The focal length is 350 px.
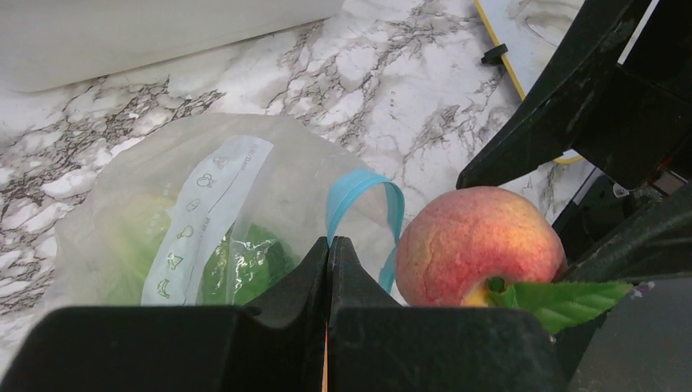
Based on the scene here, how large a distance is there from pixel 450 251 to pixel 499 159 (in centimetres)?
5.9

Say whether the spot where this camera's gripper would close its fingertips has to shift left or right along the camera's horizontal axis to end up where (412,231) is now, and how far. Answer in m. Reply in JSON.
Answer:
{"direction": "right", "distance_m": 0.035}

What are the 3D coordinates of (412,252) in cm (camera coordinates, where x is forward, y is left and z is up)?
(15.1, -2.7, -2.2)

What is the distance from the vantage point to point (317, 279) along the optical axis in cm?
9.8

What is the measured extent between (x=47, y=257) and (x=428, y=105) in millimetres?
433

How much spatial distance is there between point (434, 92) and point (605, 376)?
1.358 ft

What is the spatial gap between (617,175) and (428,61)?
14.43 inches

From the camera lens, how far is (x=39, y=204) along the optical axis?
29.4 cm

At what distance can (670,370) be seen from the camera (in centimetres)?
46.3

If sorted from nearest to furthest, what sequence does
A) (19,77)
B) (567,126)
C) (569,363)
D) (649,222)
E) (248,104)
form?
(649,222) → (567,126) → (19,77) → (248,104) → (569,363)

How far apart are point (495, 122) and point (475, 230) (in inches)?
16.44

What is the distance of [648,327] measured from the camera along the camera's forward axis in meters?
0.473

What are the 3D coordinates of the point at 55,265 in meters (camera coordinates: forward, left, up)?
(0.285, 0.240, -0.053)

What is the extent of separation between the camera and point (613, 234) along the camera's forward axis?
129 mm

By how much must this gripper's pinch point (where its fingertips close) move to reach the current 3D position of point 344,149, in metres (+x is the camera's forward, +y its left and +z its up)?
(0.254, -0.002, 0.077)

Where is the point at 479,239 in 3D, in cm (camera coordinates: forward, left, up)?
(13.5, -5.0, -1.5)

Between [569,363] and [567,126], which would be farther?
[569,363]

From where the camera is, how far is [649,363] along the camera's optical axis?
0.455 metres

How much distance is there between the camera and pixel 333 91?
428 millimetres

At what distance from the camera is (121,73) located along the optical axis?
1.149ft

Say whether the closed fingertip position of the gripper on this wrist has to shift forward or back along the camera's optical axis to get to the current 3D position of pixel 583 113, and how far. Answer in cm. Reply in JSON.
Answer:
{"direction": "forward", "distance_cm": 2.7}

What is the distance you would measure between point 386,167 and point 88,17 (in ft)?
0.996

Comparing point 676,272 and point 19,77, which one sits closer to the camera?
point 676,272

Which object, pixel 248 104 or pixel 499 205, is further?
pixel 248 104

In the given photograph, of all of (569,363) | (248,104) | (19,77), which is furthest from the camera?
(569,363)

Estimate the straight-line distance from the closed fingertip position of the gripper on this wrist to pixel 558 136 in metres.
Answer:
0.129

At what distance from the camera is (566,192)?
50.6 centimetres
